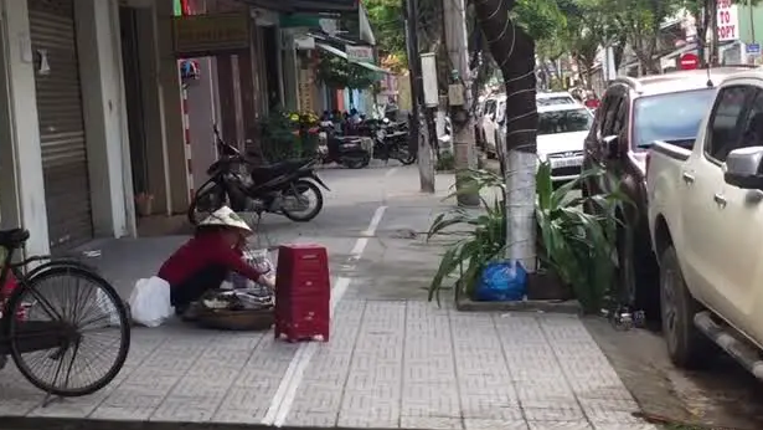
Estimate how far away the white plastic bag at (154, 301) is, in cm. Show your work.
Opposite edges: (151, 275), (151, 327)
True size ≈ 35.9 cm
Apparent size = 327 − 275 = 52 px
Focal length ≈ 1310 px
Depth = focal length × true size ÷ apparent size = 1310 × 35.9 ÷ 52 = 904.4 cm
